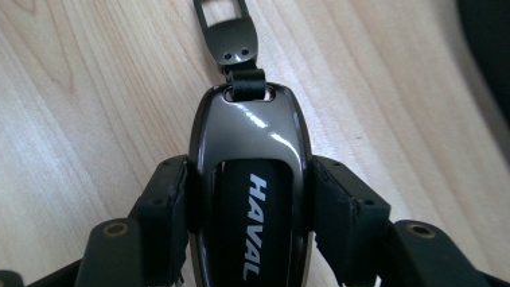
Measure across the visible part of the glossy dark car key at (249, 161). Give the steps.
True size ≈ 3.6 cm
Opposite edges: (189, 160), (309, 162)
Size in pixels = √((309 − 189)² + (162 − 160)²) = 120 px
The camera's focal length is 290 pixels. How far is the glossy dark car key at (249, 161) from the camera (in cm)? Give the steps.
Depth = focal length × true size ÷ size in pixels = 290 × 3.6 ÷ 120 = 8.7 cm
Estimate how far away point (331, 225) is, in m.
0.080
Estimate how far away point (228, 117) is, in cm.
8.6
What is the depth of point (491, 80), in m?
0.128
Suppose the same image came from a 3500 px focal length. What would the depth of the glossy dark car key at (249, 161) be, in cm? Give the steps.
Depth = focal length × true size ÷ size in pixels = 3500 × 3.6 ÷ 120 = 105.0 cm
